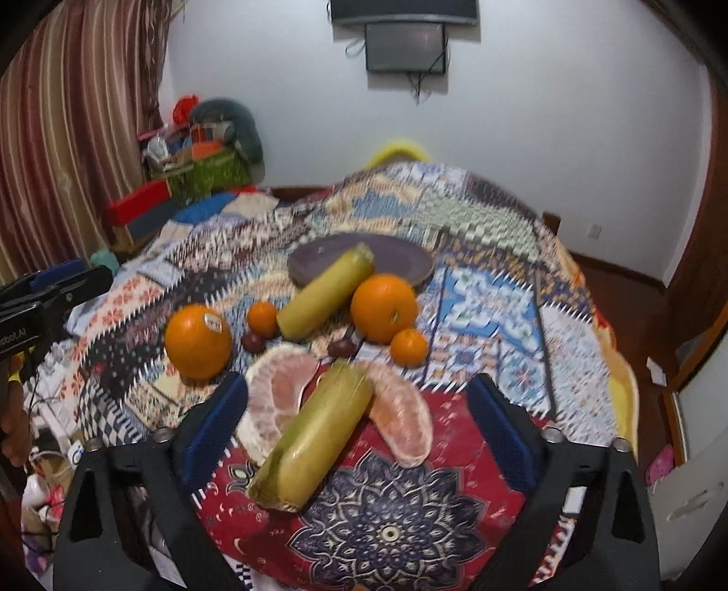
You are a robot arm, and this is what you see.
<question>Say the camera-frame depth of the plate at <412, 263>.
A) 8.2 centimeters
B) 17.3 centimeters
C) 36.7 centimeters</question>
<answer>C) 36.7 centimeters</answer>
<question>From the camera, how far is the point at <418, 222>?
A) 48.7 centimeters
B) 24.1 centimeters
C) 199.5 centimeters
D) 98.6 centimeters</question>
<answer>A) 48.7 centimeters</answer>
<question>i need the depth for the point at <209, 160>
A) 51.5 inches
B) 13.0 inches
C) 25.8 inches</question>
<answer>A) 51.5 inches</answer>
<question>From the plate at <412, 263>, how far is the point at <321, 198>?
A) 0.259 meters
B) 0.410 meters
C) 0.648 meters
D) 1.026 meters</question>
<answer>B) 0.410 meters</answer>
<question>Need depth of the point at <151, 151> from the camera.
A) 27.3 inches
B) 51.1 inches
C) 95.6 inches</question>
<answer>B) 51.1 inches</answer>
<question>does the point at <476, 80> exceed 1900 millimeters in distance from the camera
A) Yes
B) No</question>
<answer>B) No</answer>
